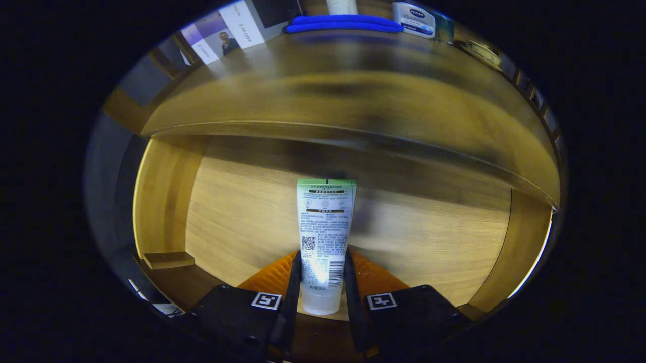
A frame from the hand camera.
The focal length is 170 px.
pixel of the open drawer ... (232, 212)
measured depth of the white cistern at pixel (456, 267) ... Can't see any white cistern.
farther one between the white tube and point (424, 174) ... Point (424, 174).
